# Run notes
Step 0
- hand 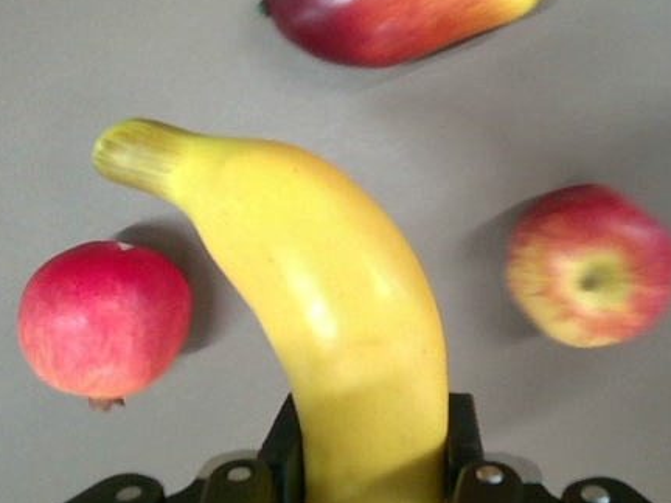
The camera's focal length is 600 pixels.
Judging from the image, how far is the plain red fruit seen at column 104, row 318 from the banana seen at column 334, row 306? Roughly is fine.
Straight line: 20cm.
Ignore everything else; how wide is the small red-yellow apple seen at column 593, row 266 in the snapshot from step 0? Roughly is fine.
It's about 7cm across.
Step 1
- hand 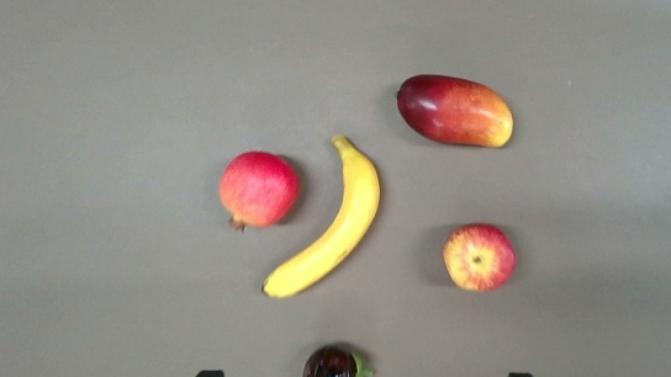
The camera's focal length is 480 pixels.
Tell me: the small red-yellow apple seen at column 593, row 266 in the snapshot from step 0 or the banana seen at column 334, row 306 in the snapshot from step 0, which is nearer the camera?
The banana is the nearer one.
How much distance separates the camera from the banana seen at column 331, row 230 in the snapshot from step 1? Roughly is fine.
51cm.
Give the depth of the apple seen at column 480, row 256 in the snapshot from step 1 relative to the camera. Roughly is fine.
47cm.
